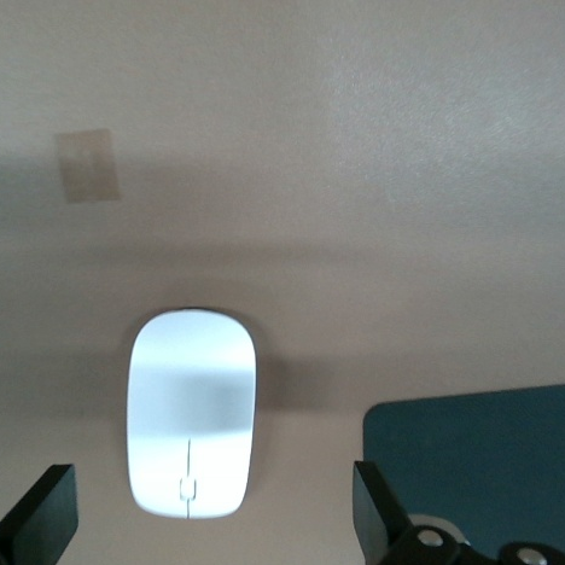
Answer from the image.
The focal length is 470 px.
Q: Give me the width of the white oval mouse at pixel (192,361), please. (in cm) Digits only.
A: 5.9
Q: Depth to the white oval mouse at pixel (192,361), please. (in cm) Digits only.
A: 21.6
